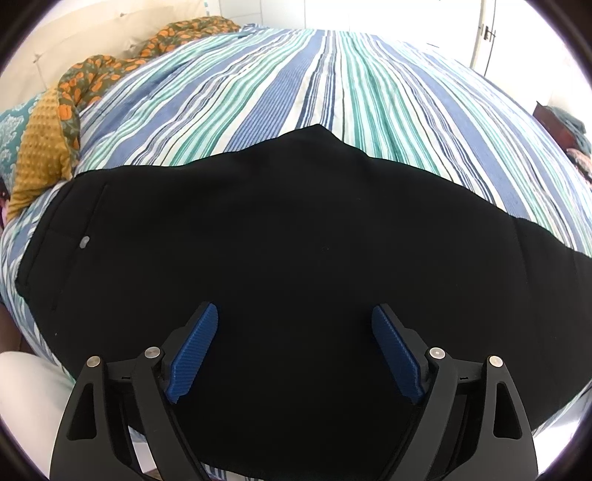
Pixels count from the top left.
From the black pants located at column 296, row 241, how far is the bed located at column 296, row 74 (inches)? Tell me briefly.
Around 14.6 inches, point to point.

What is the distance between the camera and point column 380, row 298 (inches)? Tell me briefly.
Maybe 4.7 inches.

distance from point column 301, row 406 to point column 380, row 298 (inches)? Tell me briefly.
~2.8 inches

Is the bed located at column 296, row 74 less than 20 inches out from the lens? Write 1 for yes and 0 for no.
1

